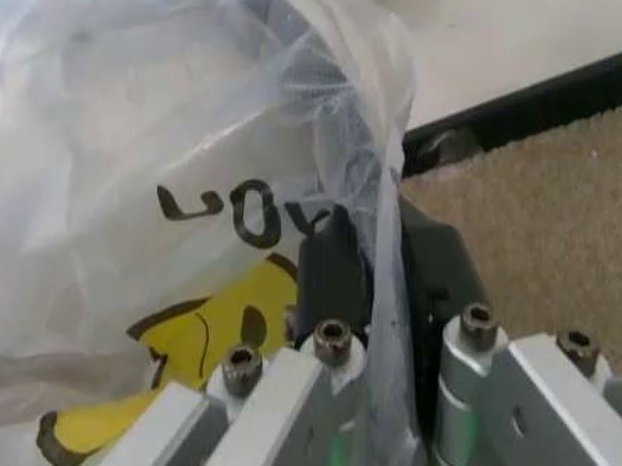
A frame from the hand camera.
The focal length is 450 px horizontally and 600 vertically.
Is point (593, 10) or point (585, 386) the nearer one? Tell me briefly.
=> Should be point (585, 386).
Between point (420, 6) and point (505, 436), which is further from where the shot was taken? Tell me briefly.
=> Point (420, 6), by depth.
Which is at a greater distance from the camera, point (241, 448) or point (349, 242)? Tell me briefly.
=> Probably point (349, 242).
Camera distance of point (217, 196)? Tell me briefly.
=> I'd estimate 160 mm.
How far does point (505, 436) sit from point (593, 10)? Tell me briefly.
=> Best guess: 418 mm.
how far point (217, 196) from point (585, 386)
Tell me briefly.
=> Looks like 121 mm.
